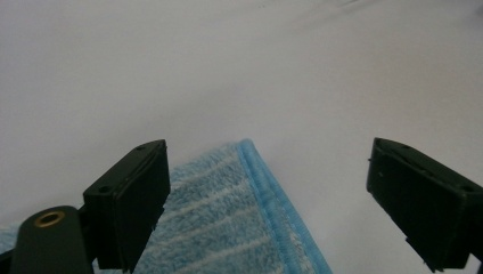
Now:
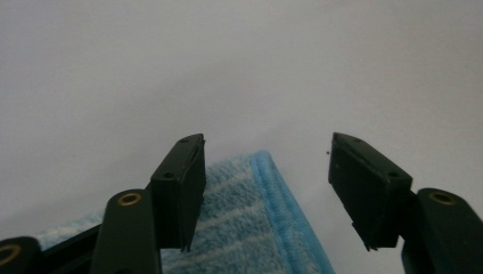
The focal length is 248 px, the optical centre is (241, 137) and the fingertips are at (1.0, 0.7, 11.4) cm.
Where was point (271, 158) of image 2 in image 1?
[254, 146]
